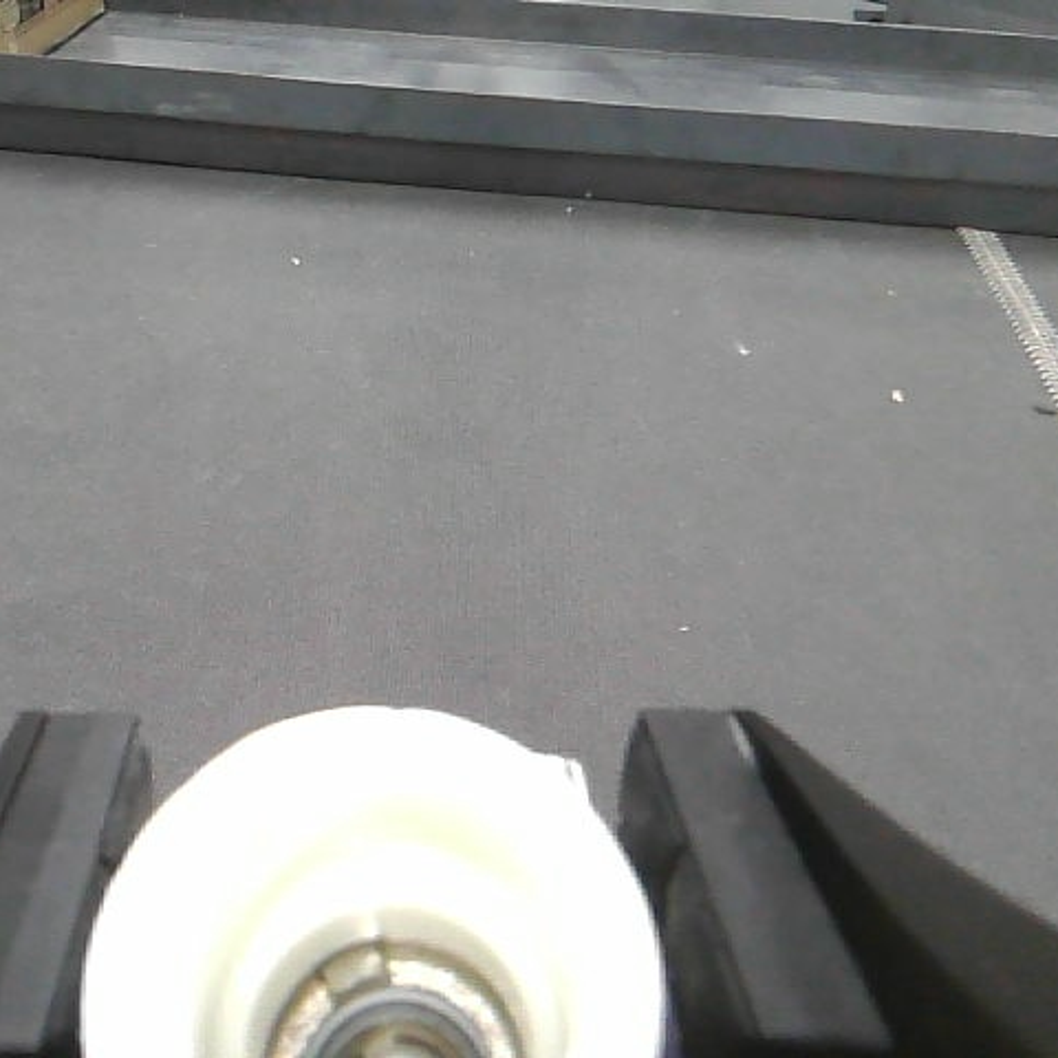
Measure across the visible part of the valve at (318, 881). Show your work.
Actual size: about 4.3 cm
Opposite edges: (111, 881), (638, 881)
Size in the image = 638 - 111 = 527 px
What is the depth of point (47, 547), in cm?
57.4
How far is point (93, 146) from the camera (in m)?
0.859
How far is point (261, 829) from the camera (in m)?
0.099
